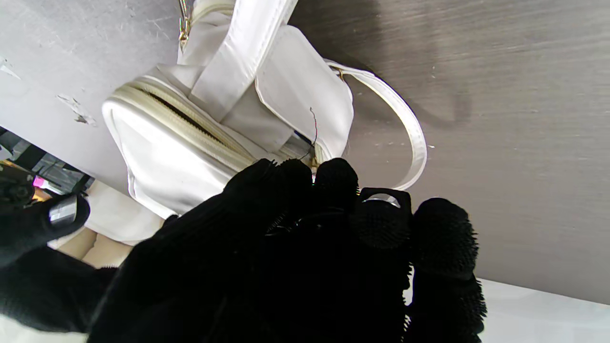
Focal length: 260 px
(1) Between pixel (27,99) and pixel (87,170), how much farther out is the latter?
Options: 61.7 cm | 23.0 cm | 37.6 cm | 101.2 cm
Solution: 37.6 cm
(2) Camera-to-pixel (508,227) range?
Options: 27.3 cm | 12.7 cm
Solution: 27.3 cm
(3) Report the depth value at pixel (466,182).
Options: 11.0 cm | 23.4 cm
Solution: 23.4 cm
(4) Distance from camera: which is greater, pixel (522,80) or pixel (480,199)?
Options: pixel (480,199) | pixel (522,80)
Solution: pixel (480,199)
(5) Estimate the true distance between pixel (522,80) and pixel (27,99).
Options: 67.8 cm | 19.1 cm | 36.0 cm | 10.1 cm
Solution: 67.8 cm
(6) How far away does pixel (517,82) sit from the point where this was shot?
Options: 8.7 cm | 23.5 cm | 14.3 cm | 38.5 cm
Solution: 14.3 cm
